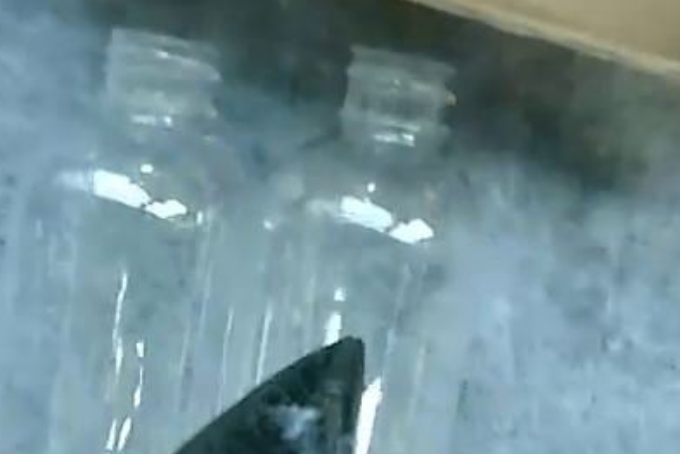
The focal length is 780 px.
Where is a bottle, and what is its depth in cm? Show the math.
Position in the image: (108, 373)
Edge pixels: (9, 299), (224, 320)
Size in pixels = √((224 - 9)² + (320 - 299)²) = 216 px
Real size ≈ 4.7 cm
Depth = focal length × real size / size in pixels = 780 × 4.7 / 216 = 17.0 cm
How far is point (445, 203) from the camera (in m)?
0.155
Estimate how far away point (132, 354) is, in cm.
16.7
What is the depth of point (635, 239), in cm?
15.3
